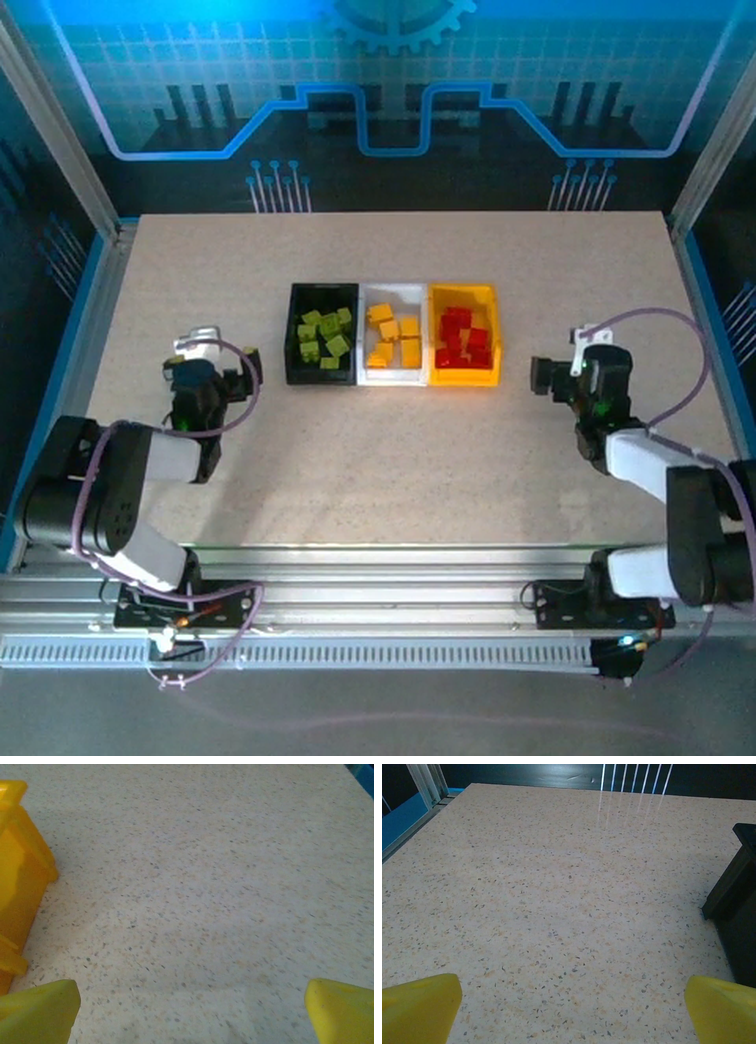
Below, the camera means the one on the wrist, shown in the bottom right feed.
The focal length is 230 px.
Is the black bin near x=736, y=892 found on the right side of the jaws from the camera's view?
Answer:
yes
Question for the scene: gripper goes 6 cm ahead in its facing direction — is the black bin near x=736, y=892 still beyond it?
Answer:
yes
